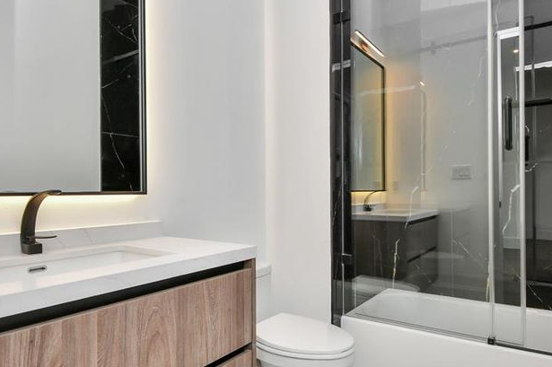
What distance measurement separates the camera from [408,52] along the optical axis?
1.98 metres

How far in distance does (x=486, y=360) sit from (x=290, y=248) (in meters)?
1.06

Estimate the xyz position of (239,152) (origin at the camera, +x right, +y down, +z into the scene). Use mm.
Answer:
(-185, -161, 2120)

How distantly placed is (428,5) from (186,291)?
1701 millimetres

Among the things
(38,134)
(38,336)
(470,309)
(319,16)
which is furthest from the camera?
(319,16)

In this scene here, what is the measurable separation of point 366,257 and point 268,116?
94 cm

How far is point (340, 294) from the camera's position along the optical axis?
209 centimetres

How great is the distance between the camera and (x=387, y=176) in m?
2.04

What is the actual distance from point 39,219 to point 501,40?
1956 millimetres

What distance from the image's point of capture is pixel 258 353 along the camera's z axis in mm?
1687

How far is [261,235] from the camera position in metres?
2.25

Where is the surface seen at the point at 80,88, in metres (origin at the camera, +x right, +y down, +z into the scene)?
(-0.72, -0.35, 1.56)

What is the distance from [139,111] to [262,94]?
0.77m

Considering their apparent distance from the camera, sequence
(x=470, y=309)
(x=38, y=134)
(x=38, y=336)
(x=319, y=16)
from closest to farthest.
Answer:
(x=38, y=336), (x=38, y=134), (x=470, y=309), (x=319, y=16)

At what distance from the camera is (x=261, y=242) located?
2.25 meters

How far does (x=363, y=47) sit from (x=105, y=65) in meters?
1.23

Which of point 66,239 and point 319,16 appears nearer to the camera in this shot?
point 66,239

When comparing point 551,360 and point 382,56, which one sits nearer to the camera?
point 551,360

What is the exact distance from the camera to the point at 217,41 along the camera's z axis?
2.02 m

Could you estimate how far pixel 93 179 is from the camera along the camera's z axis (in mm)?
1587

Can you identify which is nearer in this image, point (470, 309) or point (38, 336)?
point (38, 336)

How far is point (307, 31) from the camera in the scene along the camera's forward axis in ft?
7.14

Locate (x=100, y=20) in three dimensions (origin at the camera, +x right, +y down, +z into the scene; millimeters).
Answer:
(-667, -626, 1622)
